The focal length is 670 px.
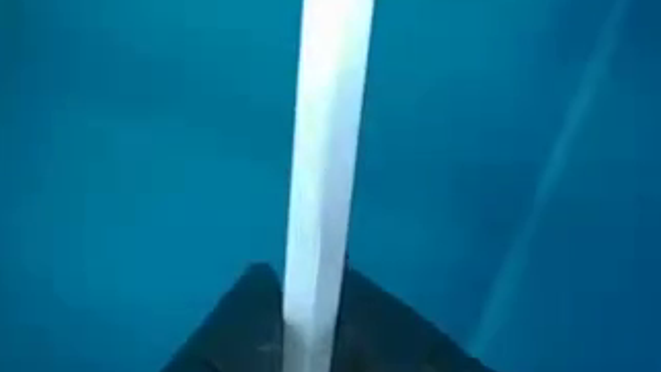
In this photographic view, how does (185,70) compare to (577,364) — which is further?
(577,364)

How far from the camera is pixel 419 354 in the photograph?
0.245 feet

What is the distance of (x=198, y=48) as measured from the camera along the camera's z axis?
179 millimetres

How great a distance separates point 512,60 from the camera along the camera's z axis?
0.625 ft

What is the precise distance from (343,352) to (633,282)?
144mm

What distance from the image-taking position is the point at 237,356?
7.1 centimetres

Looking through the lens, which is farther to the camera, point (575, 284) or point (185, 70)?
point (575, 284)

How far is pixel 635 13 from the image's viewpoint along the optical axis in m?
0.192

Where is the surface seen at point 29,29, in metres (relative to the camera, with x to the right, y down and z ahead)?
(-0.082, -0.043, 0.171)

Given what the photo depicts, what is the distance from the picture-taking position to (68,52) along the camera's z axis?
0.174 metres

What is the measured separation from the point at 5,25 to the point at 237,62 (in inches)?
2.56

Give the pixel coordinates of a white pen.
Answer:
(327, 151)

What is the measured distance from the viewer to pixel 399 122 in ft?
0.623

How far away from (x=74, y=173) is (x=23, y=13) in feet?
0.152

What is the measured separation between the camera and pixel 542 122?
195 millimetres

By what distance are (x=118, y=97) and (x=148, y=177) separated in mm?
24

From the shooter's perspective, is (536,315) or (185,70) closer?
(185,70)

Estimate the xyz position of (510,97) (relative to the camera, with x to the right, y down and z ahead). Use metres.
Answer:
(0.048, -0.024, 0.192)
